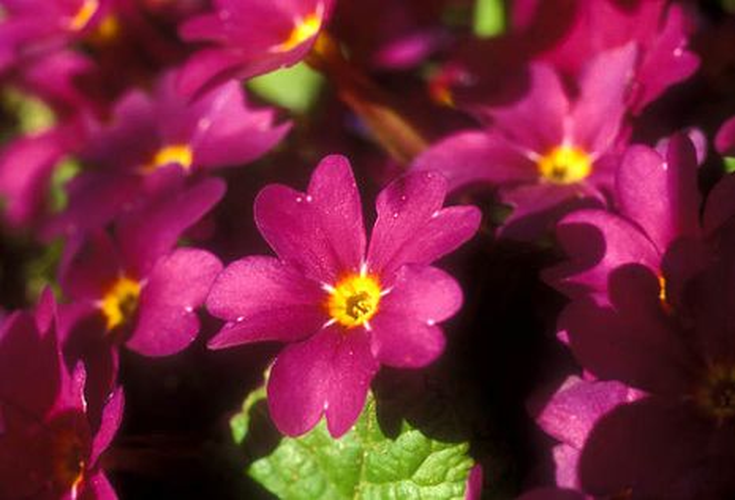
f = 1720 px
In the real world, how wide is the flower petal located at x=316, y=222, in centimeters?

About 1.1 centimeters, judging by the image.

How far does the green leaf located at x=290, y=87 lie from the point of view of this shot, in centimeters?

About 27.0 centimeters.

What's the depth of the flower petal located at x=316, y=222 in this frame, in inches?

About 7.0 inches from the camera.

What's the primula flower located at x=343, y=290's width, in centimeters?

Best guess: 2.8 centimeters.

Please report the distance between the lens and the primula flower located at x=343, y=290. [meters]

Close to 0.183 meters.

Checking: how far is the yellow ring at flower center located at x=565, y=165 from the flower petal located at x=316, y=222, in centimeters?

Close to 4.0 centimeters.

